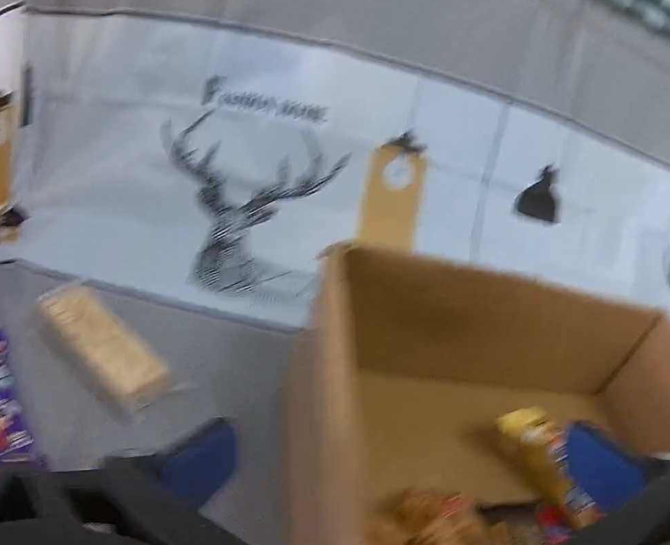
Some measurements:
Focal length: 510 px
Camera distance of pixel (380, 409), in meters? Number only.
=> 0.339
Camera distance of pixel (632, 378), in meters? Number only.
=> 0.373
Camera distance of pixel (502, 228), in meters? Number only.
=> 0.549
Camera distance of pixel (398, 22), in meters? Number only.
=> 0.486
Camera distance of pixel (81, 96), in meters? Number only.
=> 0.463
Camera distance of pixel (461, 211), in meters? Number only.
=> 0.543
